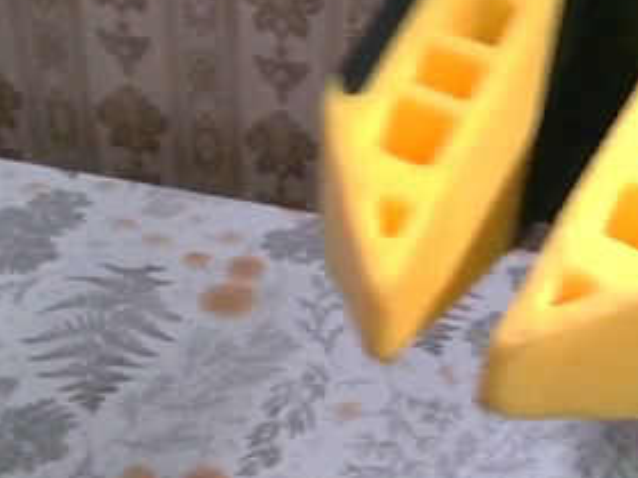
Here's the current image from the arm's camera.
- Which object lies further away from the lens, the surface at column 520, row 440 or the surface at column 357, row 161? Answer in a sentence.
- I think the surface at column 520, row 440.
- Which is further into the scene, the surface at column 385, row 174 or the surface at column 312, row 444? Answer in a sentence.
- The surface at column 312, row 444 is further away.
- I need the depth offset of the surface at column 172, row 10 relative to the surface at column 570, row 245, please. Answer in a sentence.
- The surface at column 172, row 10 is 26.3 inches farther back.
